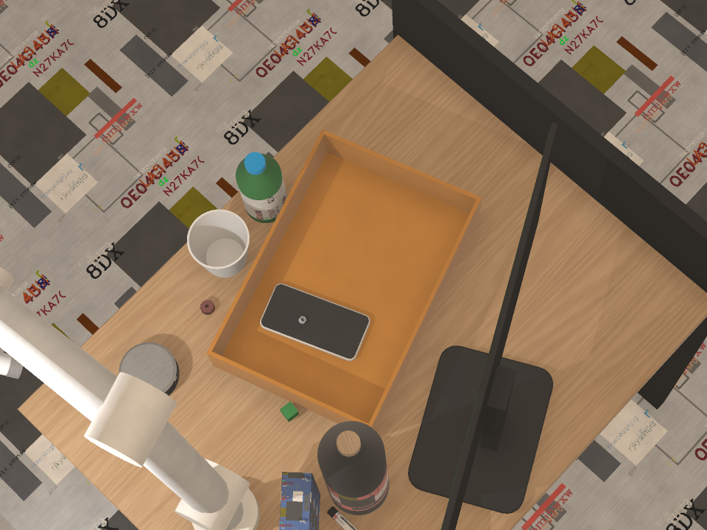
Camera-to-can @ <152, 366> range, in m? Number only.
2.29

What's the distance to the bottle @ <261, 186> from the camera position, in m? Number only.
2.26

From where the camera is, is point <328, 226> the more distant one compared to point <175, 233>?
no

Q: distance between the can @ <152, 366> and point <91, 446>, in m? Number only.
0.15

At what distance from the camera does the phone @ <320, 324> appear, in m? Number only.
2.32

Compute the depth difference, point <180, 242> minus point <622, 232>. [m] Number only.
0.77

